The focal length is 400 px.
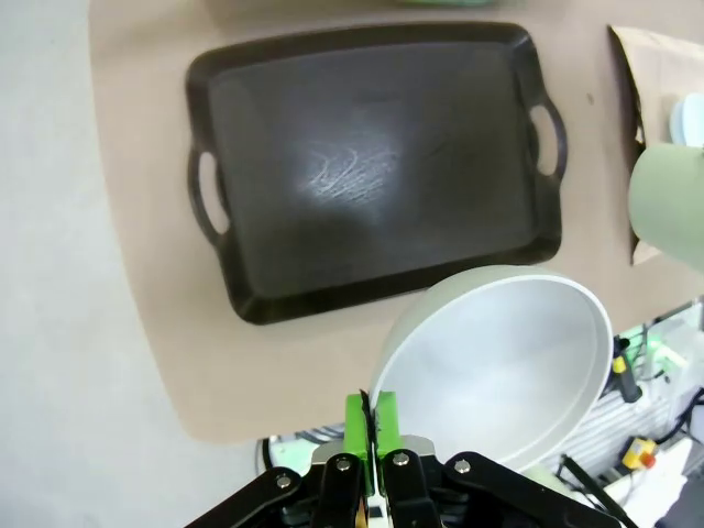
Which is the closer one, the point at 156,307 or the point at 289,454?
the point at 156,307

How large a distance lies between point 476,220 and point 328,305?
20.9 cm

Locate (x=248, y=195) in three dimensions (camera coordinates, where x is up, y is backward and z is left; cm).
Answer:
(8.0, -39.7, 10.0)

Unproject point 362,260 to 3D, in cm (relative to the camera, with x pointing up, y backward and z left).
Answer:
(1.4, -44.5, -1.9)

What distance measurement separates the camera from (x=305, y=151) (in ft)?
1.305

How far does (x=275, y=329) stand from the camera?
44.7 centimetres

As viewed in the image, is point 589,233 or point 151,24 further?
point 589,233

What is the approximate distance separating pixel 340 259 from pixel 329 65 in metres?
0.211

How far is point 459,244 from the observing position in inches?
18.57

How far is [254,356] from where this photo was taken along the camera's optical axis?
44.9 centimetres

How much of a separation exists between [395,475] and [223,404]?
1.356 ft

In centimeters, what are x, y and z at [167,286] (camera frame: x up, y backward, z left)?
(-1.5, -39.9, 19.0)

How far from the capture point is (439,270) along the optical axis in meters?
0.471

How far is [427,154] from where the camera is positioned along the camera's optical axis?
17.08 inches

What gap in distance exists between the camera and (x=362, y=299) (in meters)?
0.455

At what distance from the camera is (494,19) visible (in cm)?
41.1

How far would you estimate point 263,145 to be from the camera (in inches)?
15.26

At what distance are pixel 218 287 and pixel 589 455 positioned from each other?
3.371 feet

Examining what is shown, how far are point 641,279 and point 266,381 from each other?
26.84 inches

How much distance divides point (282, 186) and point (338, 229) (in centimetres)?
7.6
